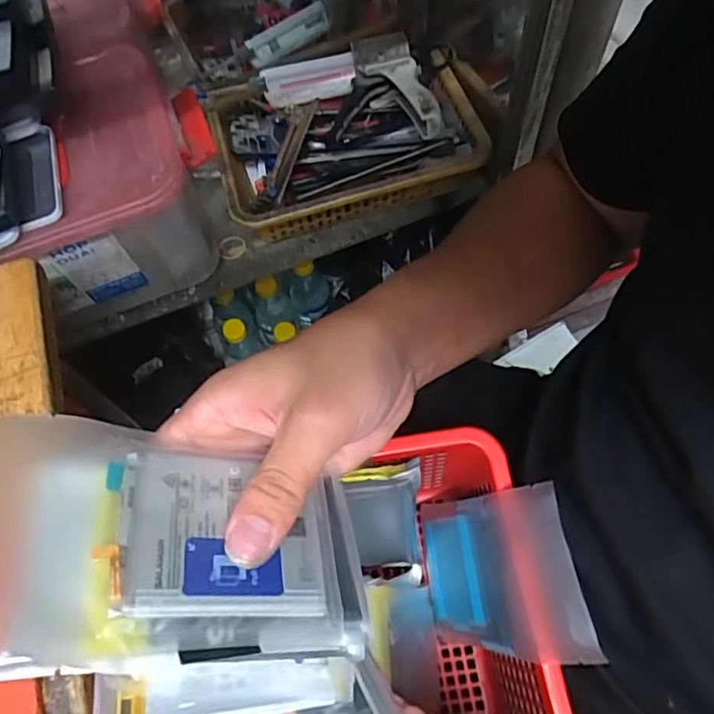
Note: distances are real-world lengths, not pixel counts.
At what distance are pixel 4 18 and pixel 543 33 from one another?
406mm

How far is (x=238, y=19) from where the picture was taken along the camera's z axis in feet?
1.903

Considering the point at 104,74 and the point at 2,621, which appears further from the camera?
the point at 104,74

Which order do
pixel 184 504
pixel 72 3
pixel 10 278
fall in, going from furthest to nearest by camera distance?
pixel 72 3
pixel 10 278
pixel 184 504

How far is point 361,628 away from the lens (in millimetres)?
252

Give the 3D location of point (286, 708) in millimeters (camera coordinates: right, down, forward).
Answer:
(-28, 134, 241)

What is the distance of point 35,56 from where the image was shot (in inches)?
17.92

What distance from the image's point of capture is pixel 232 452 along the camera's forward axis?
26.5cm

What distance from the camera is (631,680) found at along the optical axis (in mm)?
291

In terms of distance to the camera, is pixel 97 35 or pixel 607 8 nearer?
pixel 607 8

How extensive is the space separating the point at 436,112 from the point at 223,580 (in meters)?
0.401

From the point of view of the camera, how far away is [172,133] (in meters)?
0.462

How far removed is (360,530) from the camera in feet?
1.216

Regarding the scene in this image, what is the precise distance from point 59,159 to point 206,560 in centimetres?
36.7

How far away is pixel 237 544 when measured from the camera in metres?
0.233

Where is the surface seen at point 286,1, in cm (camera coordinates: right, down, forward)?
(-7.9, -39.6, 60.9)

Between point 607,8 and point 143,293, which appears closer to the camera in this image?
point 607,8

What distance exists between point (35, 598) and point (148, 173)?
1.119ft

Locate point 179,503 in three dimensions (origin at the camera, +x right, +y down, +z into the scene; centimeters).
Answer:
(-7.1, 5.7, 23.8)

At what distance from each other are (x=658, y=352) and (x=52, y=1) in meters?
0.517

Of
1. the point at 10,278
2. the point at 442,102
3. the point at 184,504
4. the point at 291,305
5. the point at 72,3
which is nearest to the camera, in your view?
the point at 184,504

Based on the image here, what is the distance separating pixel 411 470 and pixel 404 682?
148mm

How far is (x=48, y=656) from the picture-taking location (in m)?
0.190
